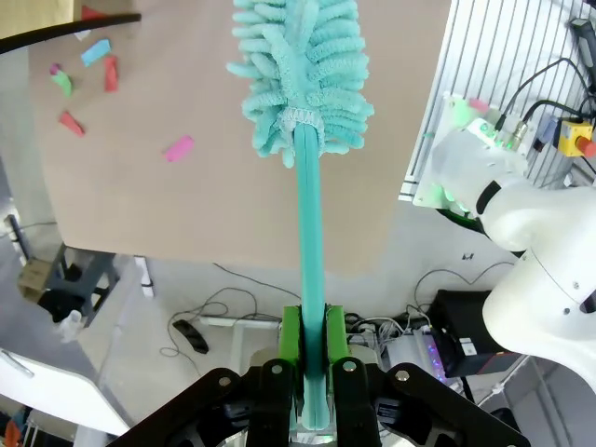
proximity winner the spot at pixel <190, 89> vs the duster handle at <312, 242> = the duster handle at <312, 242>
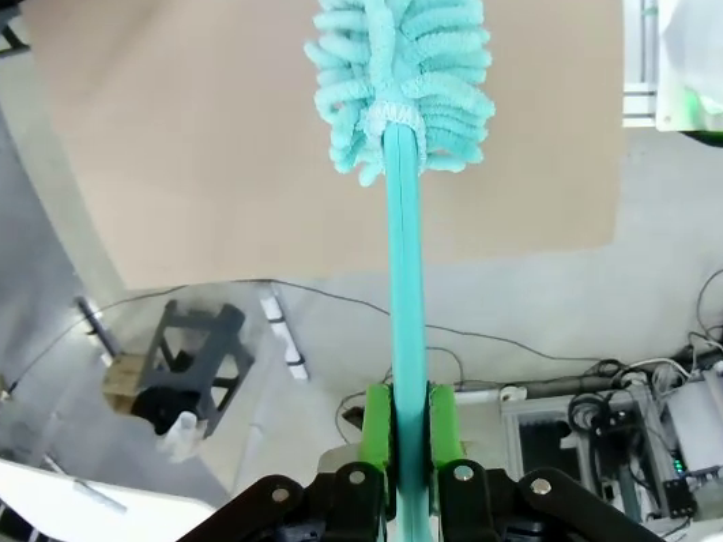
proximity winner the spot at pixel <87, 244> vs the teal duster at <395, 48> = the teal duster at <395, 48>
